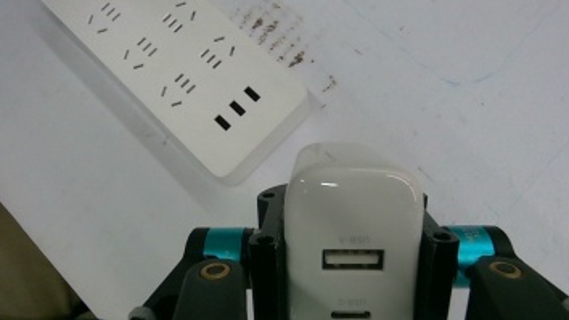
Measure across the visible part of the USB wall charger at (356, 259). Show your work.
Real size ≈ 3.0 cm
Edge pixels: (286, 259), (417, 259)
Size in the image = 417 − 286 = 131 px
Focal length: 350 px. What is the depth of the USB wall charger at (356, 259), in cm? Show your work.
Distance from the camera = focal length × real size ÷ size in the image = 350 × 3.0 ÷ 131 = 8.0 cm
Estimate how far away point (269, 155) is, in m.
0.258
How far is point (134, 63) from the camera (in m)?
0.247
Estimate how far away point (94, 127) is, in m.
0.272
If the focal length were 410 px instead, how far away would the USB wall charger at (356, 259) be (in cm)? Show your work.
Distance from the camera = focal length × real size ÷ size in the image = 410 × 3.0 ÷ 131 = 9.4 cm
